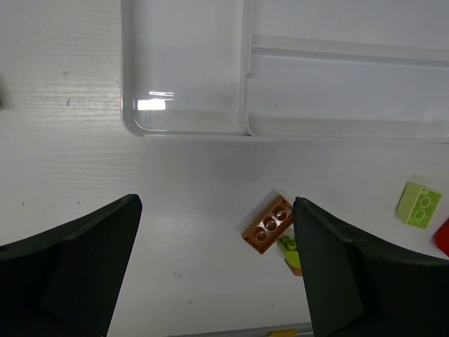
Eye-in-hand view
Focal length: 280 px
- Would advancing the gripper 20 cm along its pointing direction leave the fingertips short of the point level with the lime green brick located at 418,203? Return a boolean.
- false
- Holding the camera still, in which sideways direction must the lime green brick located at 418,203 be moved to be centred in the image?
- left
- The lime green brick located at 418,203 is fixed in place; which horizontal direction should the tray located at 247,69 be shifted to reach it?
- right
